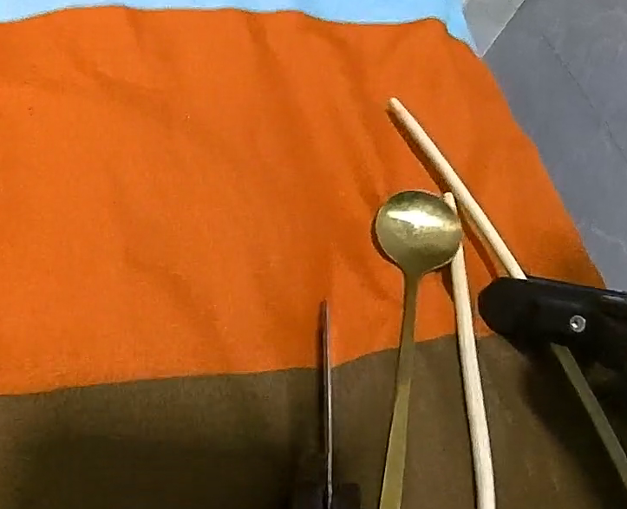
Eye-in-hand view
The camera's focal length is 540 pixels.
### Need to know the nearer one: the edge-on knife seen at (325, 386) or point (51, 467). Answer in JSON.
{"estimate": "point (51, 467)"}

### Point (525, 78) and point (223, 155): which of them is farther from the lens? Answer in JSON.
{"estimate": "point (525, 78)"}

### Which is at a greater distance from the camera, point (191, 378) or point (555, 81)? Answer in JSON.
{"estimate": "point (555, 81)"}

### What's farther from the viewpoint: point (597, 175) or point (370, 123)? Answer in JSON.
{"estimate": "point (597, 175)"}

